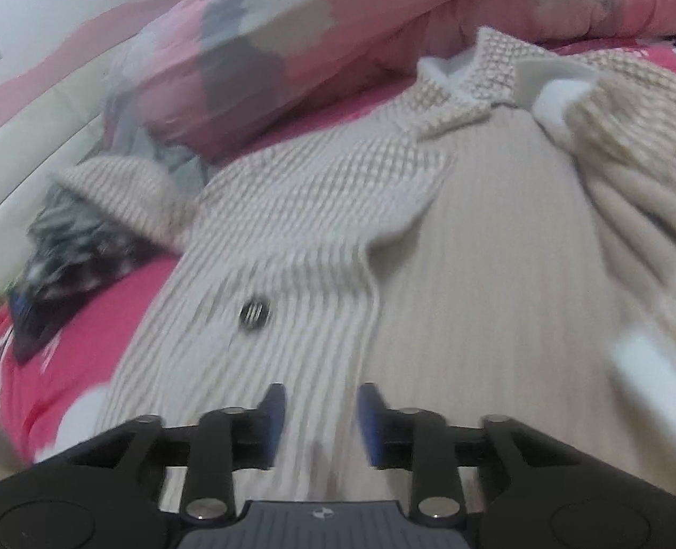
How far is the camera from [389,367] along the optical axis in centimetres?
20.6

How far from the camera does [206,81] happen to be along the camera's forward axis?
0.526 m

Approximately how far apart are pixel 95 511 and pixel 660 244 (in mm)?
221

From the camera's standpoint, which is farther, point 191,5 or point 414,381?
point 191,5

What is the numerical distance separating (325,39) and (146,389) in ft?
1.521

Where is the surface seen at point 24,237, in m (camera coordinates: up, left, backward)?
(0.121, 0.890, -0.881)

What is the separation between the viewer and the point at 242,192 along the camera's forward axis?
1.387 ft

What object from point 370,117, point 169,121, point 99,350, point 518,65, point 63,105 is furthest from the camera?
point 63,105

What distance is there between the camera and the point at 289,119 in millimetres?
606

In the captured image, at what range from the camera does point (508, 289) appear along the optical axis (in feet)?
0.654

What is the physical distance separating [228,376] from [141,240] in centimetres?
31.7

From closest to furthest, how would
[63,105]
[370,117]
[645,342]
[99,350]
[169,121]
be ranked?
[645,342] → [99,350] → [370,117] → [169,121] → [63,105]

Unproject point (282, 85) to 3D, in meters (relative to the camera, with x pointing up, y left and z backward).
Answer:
(0.276, 0.078, -0.533)

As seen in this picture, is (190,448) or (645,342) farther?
(645,342)

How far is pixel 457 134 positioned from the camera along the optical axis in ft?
1.194

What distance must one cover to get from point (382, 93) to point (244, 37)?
210mm

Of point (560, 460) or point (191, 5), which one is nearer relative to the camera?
point (560, 460)

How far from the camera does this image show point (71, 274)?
0.457 meters

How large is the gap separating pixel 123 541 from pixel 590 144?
0.262 m

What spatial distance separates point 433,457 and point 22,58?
152.3 cm

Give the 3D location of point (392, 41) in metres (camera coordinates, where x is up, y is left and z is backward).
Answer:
(0.334, -0.080, -0.501)

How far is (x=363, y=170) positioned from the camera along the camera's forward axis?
374mm

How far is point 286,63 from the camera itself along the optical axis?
49.7 centimetres
